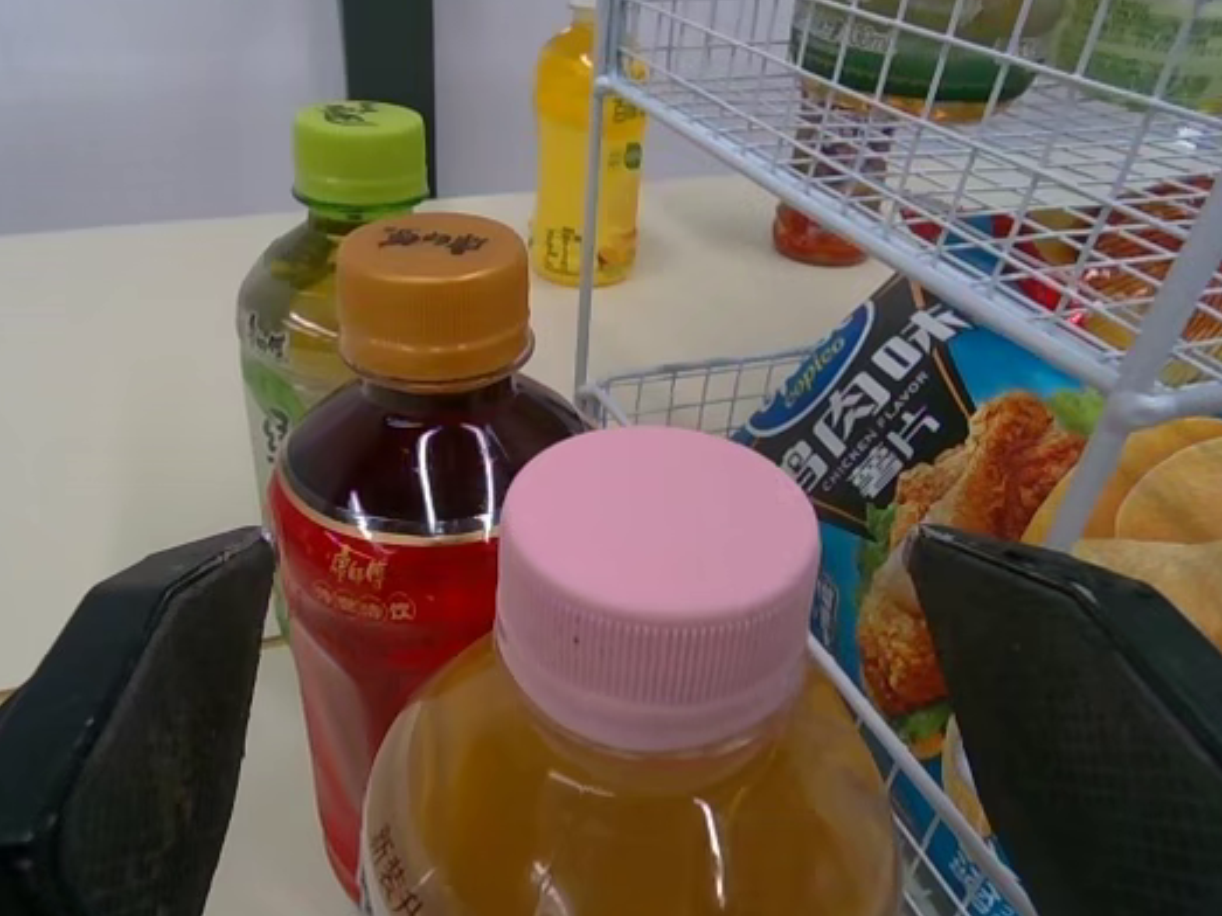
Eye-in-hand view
What would the coordinates of the yellow bottle be in the camera's reference frame (x right, y down, z forward), in centimetres?
Answer: (2.4, -20.1, 46.8)
